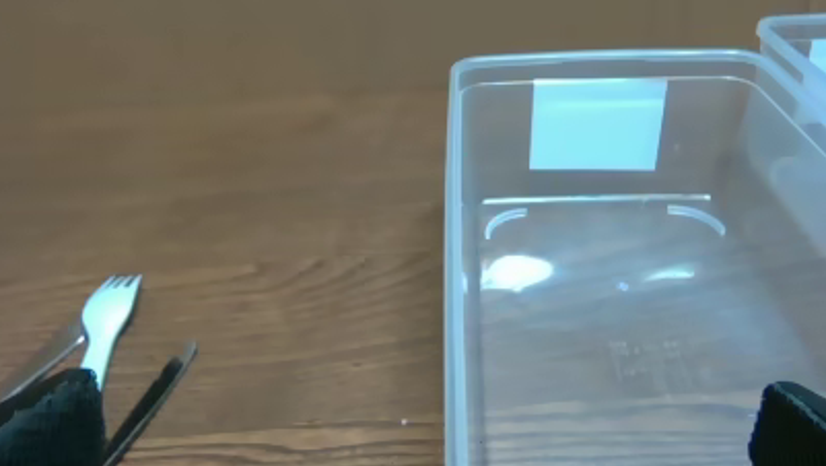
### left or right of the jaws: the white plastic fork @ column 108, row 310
Going by the photo, left.

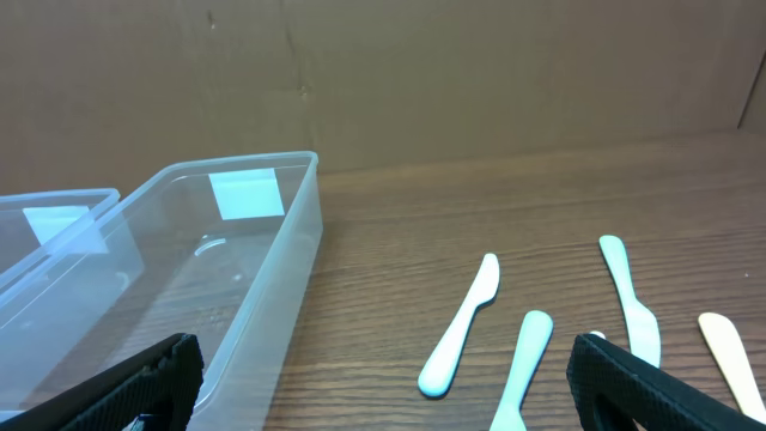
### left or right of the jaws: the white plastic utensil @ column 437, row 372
Going by the photo, right.

